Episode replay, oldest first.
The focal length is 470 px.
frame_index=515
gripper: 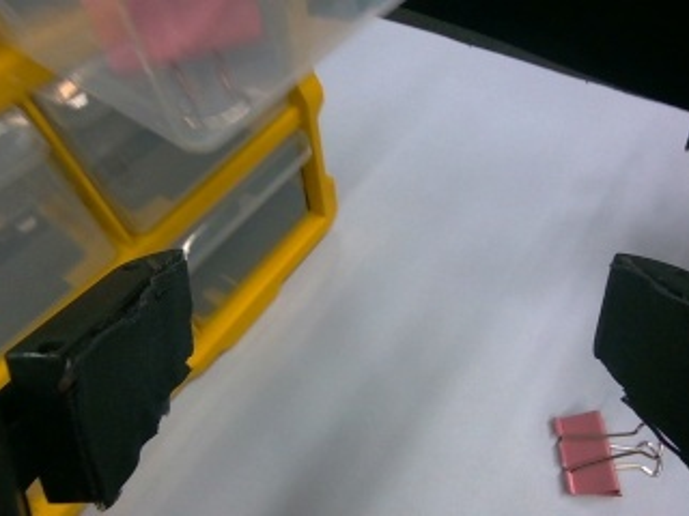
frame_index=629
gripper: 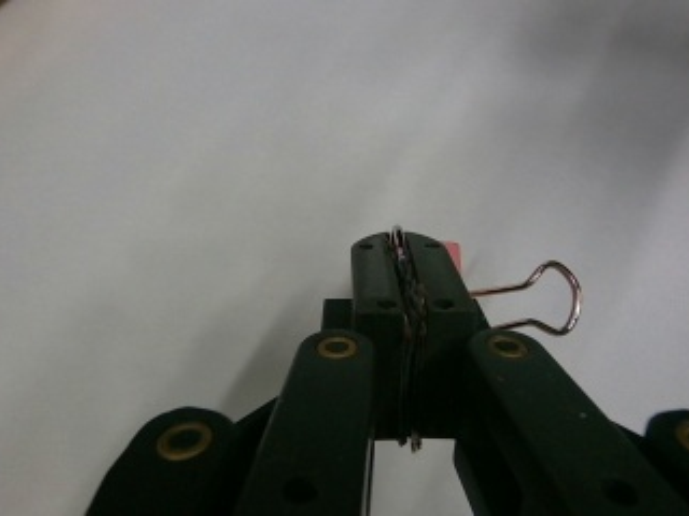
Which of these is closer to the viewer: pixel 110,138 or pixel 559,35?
pixel 110,138
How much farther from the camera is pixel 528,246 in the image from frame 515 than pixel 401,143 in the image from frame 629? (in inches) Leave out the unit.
6.8
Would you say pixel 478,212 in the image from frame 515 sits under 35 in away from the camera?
yep
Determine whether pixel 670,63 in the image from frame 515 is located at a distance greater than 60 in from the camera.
nope
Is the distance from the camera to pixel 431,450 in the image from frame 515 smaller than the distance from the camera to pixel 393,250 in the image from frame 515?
yep
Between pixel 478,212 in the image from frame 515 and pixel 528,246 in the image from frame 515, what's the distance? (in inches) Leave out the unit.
1.8
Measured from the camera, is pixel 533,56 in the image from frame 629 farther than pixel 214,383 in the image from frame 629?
yep
